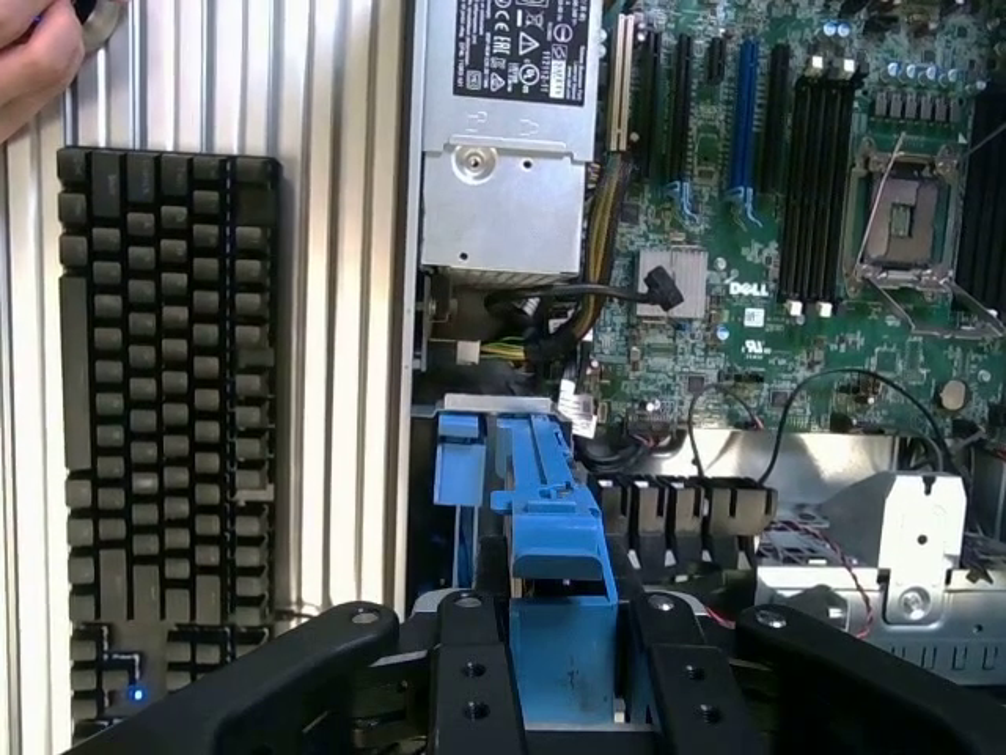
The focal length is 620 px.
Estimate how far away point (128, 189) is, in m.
0.35
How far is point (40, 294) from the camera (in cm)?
38.5
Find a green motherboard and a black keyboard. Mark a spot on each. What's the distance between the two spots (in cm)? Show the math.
Green motherboard: pixel (811, 255), depth ≈ 40.2 cm
Black keyboard: pixel (168, 235), depth ≈ 36.1 cm
Gap across the image ≈ 39.8 cm
Depth gap = 40.2 - 36.1 = 4.1 cm
Total distance = √(gap across the image² + depth gap²) = √(39.8² + 4.1²) = 40.0 cm
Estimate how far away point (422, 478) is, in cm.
27.5
